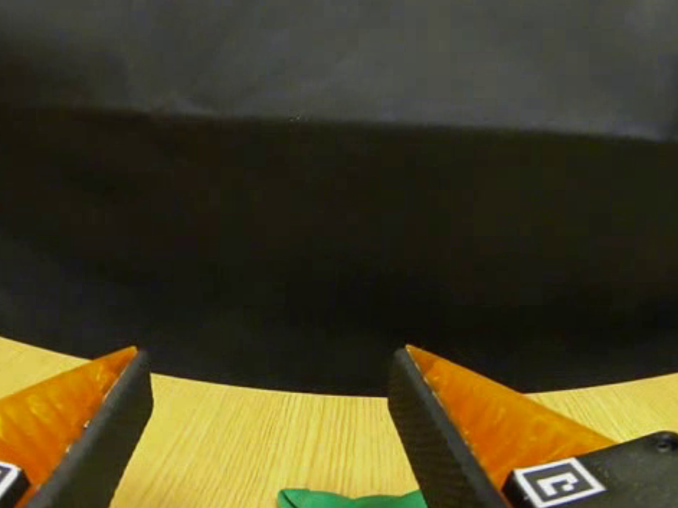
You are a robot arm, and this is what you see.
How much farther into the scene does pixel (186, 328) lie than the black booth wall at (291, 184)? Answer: 1.5 inches.
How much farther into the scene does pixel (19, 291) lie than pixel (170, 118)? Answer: 2.0 inches.
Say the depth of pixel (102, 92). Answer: 8.4 inches.
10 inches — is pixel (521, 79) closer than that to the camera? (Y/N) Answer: Y.
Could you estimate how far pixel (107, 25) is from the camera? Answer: 7.8 inches.
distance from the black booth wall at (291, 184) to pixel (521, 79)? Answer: 5.4 inches.
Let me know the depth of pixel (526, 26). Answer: 7.8 inches.
